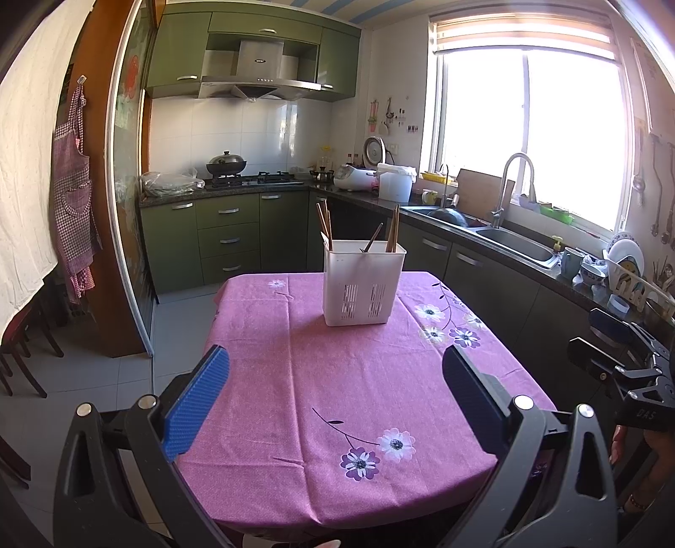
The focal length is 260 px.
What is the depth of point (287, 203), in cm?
187.9
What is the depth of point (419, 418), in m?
0.312
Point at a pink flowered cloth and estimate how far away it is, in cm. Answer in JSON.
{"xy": [329, 427], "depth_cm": 29.9}
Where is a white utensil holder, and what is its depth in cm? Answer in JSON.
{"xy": [359, 282], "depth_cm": 45.9}
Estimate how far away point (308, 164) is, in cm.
237.8
